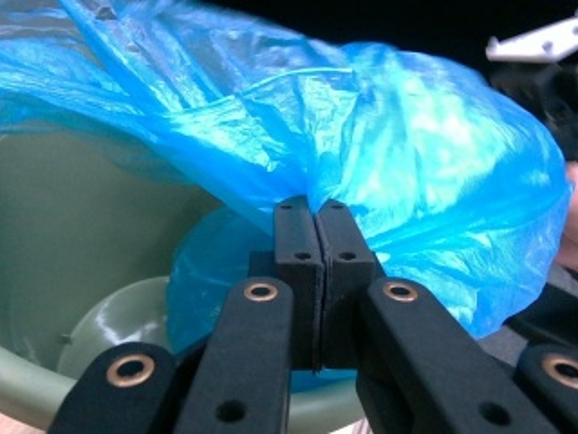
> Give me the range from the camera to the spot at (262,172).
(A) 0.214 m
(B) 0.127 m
B
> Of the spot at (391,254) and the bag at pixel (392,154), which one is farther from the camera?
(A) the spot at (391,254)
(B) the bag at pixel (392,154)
B
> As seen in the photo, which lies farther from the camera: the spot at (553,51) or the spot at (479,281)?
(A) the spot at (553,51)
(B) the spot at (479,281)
A
